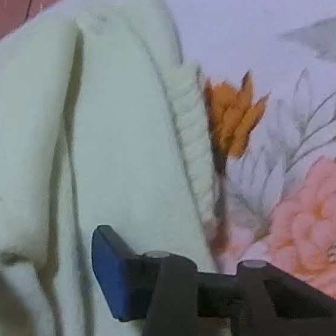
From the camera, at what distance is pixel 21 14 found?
1.199 m

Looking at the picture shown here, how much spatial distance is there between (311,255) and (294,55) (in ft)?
0.290

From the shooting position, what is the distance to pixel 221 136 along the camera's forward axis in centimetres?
17.4

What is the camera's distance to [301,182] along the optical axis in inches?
6.15

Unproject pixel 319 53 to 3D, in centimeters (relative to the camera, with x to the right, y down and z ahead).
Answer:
(6.7, -4.6, 18.0)

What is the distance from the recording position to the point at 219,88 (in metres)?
0.194

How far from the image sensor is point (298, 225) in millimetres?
149

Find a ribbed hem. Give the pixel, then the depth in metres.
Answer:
(191,113), 0.163 metres

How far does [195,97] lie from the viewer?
16.7 centimetres

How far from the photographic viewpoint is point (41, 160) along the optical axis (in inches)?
6.19

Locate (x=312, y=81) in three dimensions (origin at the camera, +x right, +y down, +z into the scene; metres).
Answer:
(0.061, -0.033, 0.175)

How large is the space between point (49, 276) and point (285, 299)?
80 millimetres

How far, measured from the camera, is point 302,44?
0.614 feet
